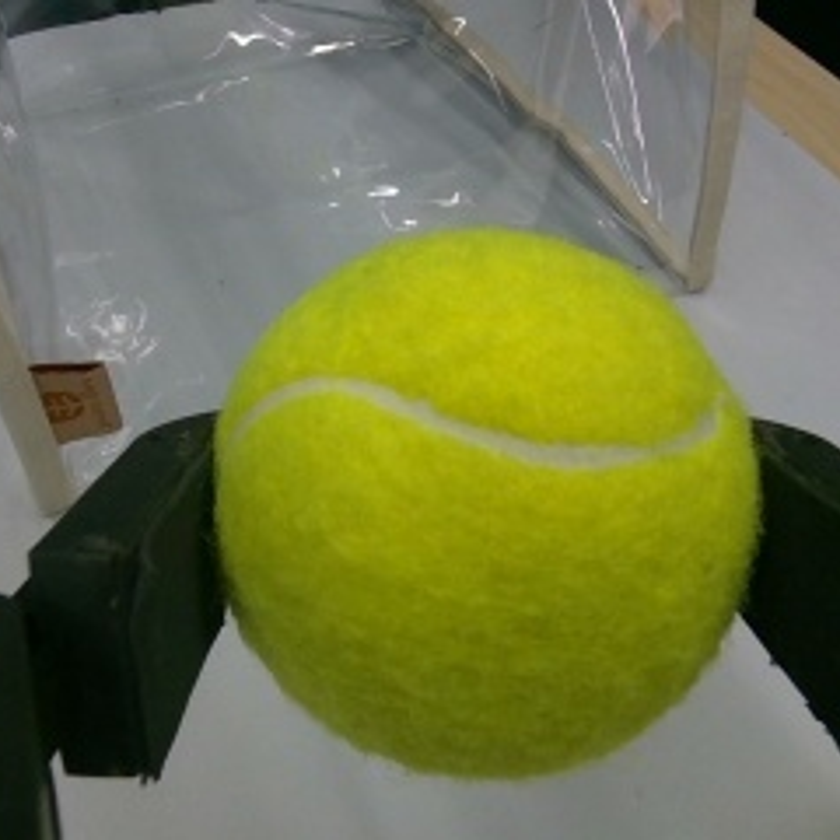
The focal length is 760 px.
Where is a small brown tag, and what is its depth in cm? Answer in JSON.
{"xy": [75, 400], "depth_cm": 19.6}
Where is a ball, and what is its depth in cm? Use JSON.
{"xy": [481, 502], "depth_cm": 6.9}
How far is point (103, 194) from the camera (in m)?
0.308
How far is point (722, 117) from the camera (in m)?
0.249
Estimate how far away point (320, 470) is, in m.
0.072
